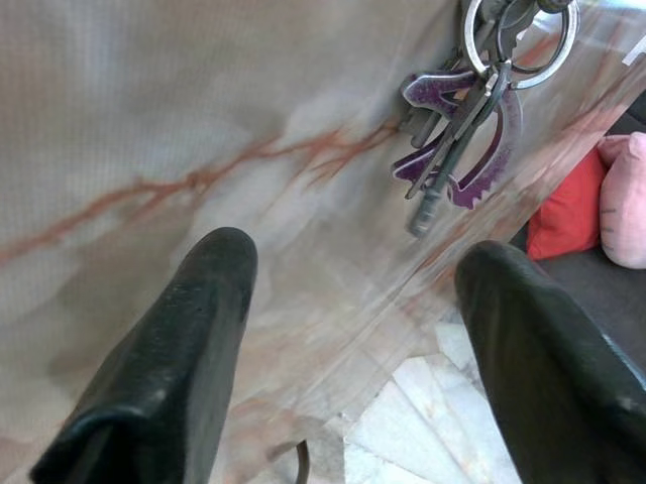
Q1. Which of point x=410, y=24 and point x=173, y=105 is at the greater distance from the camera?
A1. My answer is point x=410, y=24.

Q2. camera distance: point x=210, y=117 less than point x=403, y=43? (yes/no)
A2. yes

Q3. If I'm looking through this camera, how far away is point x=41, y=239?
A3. It's 0.085 m away.

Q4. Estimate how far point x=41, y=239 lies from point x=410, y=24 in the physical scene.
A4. Roughly 0.106 m in a straight line.

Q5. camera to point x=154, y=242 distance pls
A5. Around 0.105 m.

